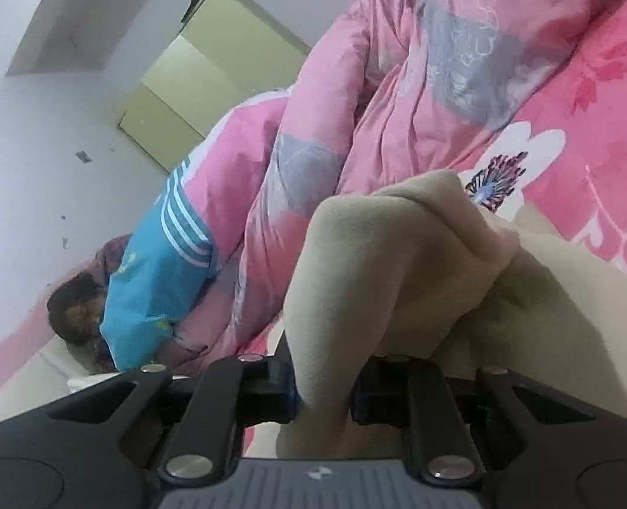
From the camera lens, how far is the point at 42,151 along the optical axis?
201.1 centimetres

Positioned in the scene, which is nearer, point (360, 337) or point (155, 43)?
point (360, 337)

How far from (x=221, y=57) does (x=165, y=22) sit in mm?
432

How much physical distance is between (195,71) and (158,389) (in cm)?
247.5

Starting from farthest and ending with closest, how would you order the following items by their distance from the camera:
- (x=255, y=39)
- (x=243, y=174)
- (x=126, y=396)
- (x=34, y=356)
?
(x=255, y=39)
(x=34, y=356)
(x=243, y=174)
(x=126, y=396)

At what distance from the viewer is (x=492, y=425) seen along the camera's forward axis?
0.073 metres

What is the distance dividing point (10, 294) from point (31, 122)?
4.040 feet

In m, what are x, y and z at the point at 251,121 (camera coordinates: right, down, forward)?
(-0.125, -0.265, 0.851)

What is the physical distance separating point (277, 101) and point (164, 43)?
184.6 cm

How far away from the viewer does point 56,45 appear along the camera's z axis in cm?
262.7

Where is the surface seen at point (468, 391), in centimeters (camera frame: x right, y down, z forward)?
(3.1, 2.8, 8.3)

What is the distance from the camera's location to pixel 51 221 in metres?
1.773

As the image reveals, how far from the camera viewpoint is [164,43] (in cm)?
224.0

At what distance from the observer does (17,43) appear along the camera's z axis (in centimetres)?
186.8

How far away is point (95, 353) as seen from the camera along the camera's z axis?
1227 millimetres

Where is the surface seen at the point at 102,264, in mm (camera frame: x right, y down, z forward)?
(-662, 35, 1283)

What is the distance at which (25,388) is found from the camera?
1.141 metres

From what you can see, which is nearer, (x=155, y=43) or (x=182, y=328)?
(x=182, y=328)

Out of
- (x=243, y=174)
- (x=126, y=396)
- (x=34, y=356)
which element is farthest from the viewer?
(x=34, y=356)

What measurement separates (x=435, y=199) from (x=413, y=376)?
0.040 m

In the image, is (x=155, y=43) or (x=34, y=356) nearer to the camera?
(x=34, y=356)

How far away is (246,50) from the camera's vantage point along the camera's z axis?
2189 millimetres
